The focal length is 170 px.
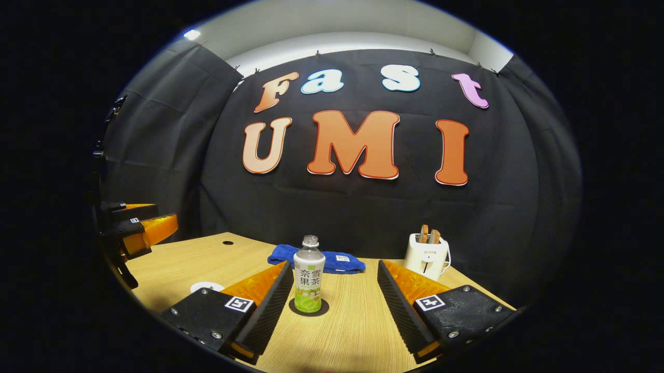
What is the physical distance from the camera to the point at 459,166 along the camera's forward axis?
452 millimetres

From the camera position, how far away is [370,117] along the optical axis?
1.810 feet

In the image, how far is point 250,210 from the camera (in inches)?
26.95

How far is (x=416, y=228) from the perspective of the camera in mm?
513

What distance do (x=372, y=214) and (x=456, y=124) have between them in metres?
0.521

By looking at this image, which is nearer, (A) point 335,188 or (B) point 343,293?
(B) point 343,293

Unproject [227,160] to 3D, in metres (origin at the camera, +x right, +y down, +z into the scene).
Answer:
(-0.560, -0.182, 0.732)

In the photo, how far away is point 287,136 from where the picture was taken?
64.9 centimetres

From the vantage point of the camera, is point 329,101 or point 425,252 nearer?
point 425,252

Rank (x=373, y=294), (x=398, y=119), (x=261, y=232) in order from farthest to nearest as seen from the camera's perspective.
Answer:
(x=261, y=232) → (x=398, y=119) → (x=373, y=294)

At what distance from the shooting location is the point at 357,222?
568 mm

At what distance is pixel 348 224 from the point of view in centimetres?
57.6

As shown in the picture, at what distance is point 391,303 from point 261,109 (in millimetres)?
974

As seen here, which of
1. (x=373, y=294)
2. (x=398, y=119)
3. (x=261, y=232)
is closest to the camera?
(x=373, y=294)

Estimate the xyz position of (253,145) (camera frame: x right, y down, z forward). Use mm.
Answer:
(-381, -248, 695)

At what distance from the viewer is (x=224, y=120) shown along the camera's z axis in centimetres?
79.3

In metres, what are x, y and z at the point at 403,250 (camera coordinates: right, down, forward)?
(0.256, 0.247, 0.533)

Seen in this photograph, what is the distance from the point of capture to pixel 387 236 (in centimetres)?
54.4

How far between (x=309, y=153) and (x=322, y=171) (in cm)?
9.9

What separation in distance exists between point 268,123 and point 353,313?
2.857ft

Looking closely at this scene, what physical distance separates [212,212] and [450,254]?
1.154 meters

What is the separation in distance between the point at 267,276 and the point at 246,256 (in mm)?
507

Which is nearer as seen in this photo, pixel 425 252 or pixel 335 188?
pixel 425 252
